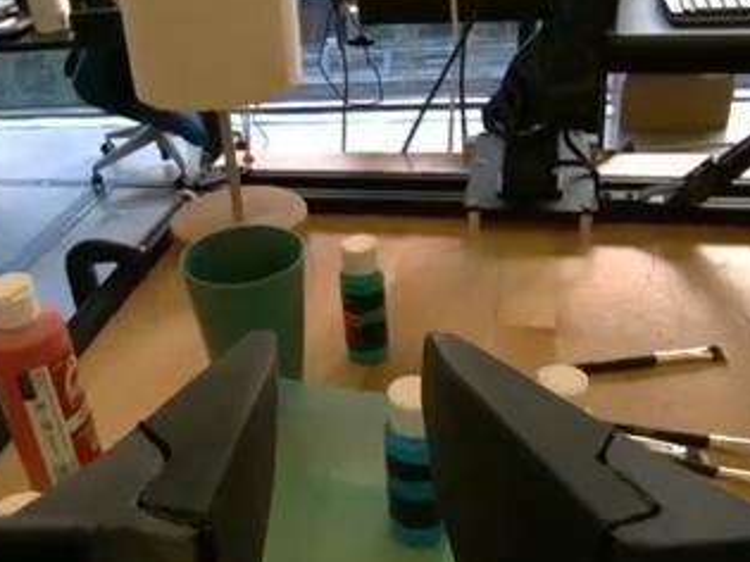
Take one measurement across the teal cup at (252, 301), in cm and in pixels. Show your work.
Physical span: about 7.4 cm
Opposite edges: (191, 301), (303, 301)
Apparent span = 303 - 191 = 112 px
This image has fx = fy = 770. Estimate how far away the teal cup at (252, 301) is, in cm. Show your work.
Depth = focal length * physical span / apparent span = 770 * 7.4 / 112 = 50.9 cm
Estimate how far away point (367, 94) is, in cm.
330.7
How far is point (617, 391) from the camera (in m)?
0.54
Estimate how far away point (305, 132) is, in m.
3.14
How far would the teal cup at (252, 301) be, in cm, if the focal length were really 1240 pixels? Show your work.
Depth = focal length * physical span / apparent span = 1240 * 7.4 / 112 = 81.9 cm
